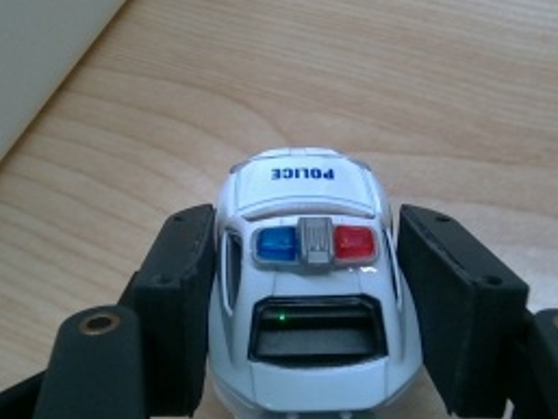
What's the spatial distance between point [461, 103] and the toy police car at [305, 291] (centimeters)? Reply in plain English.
Looks like 9.1 centimetres.

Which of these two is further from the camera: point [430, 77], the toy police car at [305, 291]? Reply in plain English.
The farther one is point [430, 77].

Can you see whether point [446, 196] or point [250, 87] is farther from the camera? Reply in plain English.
The more distant is point [250, 87].

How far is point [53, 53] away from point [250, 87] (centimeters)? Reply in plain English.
~6.5 centimetres

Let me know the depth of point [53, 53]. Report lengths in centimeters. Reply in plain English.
About 15.1 centimetres from the camera.

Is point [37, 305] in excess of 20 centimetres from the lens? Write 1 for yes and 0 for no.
0

